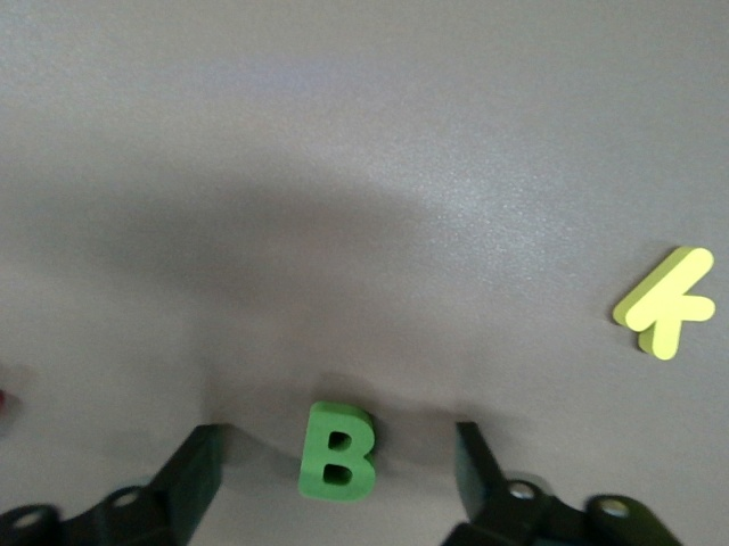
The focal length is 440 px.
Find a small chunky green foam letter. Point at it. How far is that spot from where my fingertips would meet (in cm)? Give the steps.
Where the fingertips would meet: at (337, 435), depth ≈ 16.4 cm
Small chunky green foam letter: at (337, 469), depth ≈ 14.9 cm
Forward = object depth - fingertip depth = 14.9 - 16.4 = -1.5 cm
Right of the fingertips ≈ 0.1 cm
Down from the fingertips ≈ 0.6 cm
Distance = sqrt(forward^2 + right^2 + down^2) = sqrt((-1.5)^2 + 0.1^2 + 0.6^2) = 1.6 cm
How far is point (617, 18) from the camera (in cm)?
13.3
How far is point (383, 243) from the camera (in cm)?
14.1
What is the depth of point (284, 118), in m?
0.14
